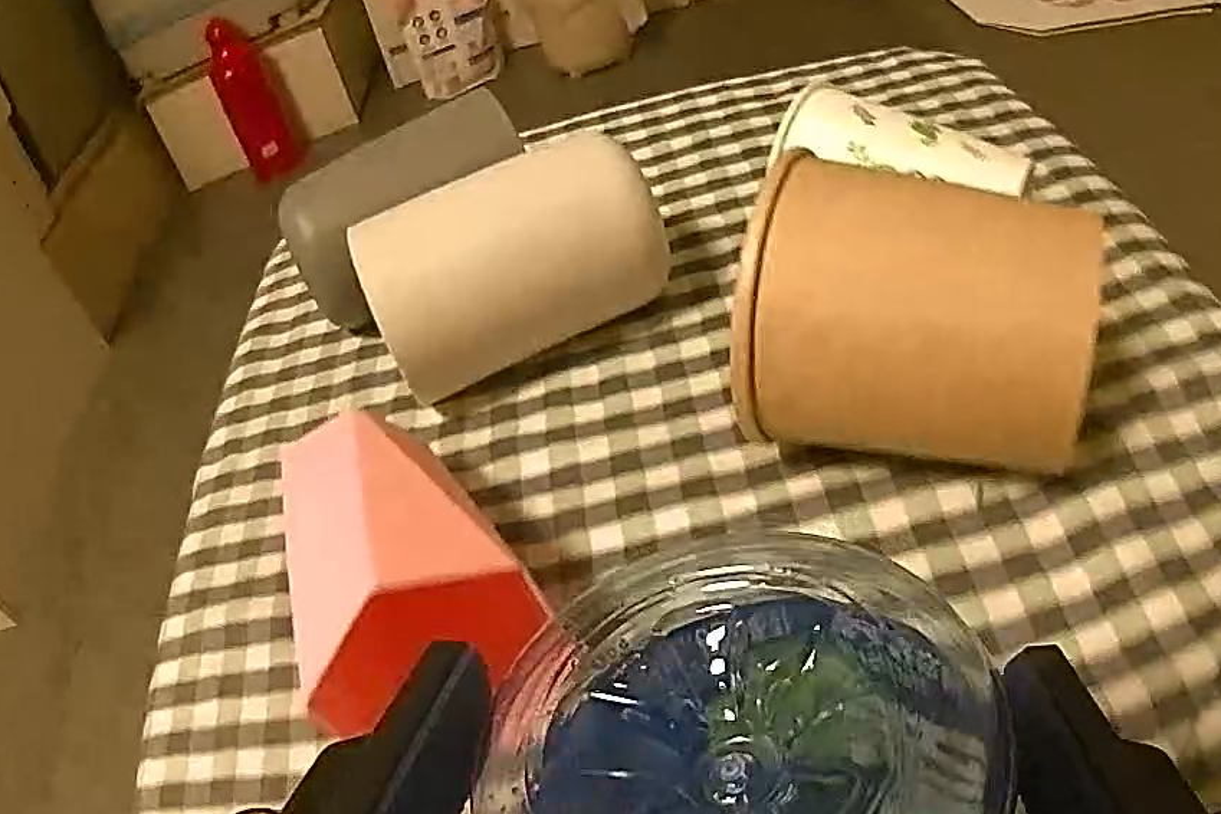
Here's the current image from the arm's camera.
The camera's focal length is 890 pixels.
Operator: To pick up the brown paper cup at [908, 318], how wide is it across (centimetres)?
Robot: 8.6 centimetres
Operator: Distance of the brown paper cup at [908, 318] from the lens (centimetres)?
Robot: 20.6 centimetres
